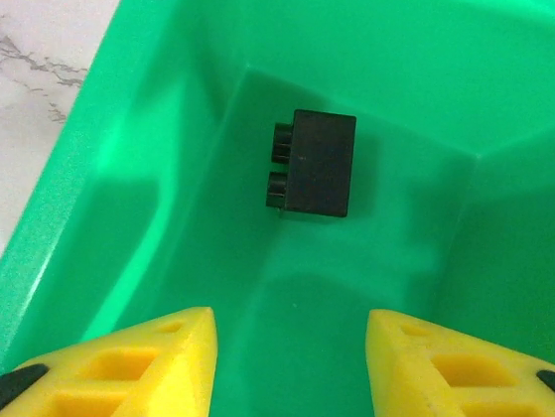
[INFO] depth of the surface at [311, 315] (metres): 0.142
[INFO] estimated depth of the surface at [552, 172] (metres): 0.106
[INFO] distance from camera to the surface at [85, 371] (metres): 0.067
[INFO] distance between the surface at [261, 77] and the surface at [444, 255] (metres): 0.096
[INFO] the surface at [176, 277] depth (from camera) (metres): 0.142
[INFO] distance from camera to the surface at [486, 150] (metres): 0.137
